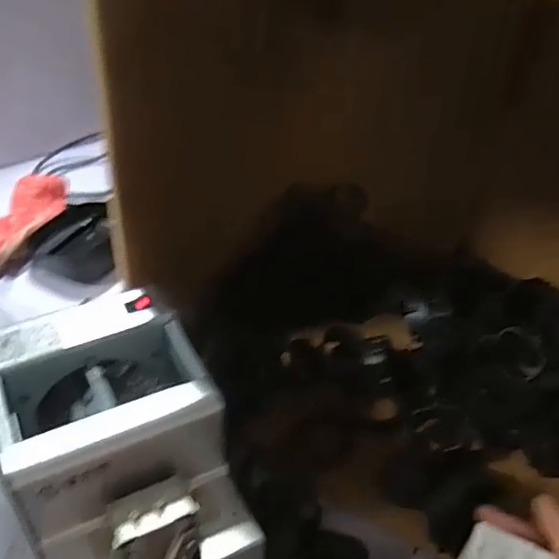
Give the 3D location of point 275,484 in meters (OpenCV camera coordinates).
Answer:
(-0.004, 0.158, 0.452)

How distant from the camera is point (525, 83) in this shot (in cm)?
53.4

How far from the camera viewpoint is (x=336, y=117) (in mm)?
669

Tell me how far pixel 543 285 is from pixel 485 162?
4.96 inches

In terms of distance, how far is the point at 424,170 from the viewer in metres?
0.611

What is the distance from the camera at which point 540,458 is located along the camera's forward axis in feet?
1.507

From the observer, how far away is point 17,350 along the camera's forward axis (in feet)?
1.198

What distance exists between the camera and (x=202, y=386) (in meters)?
0.355

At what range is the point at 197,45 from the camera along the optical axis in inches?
26.36

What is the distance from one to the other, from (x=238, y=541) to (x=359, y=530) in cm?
11.9

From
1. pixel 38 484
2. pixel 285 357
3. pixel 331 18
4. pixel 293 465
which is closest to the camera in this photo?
pixel 38 484

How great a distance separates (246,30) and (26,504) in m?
0.547

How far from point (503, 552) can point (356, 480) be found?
0.144m

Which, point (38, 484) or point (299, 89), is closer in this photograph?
point (38, 484)

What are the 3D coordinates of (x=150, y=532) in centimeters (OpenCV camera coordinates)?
(-7.2, 14.1, 32.1)

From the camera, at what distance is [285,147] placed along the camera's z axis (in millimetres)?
686

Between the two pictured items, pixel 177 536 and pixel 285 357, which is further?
pixel 285 357

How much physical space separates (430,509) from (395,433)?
0.063m

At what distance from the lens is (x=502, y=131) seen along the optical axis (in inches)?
21.84

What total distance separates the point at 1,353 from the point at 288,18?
0.481m

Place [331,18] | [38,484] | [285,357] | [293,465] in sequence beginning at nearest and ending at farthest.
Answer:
[38,484] < [293,465] < [285,357] < [331,18]

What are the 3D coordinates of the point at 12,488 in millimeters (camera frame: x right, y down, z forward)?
(-140, 110, 299)

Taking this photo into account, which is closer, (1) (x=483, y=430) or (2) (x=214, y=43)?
(1) (x=483, y=430)
